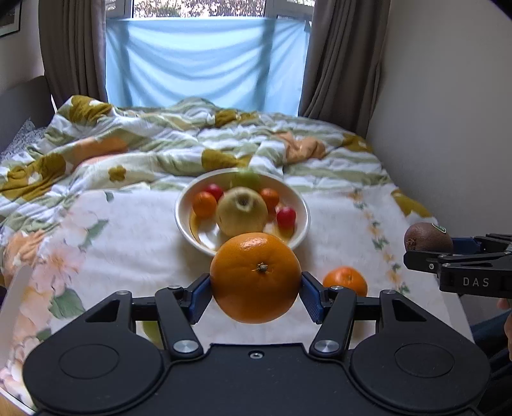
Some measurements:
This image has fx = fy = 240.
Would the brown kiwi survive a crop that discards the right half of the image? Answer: no
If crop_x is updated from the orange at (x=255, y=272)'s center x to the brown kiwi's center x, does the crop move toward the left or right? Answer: right
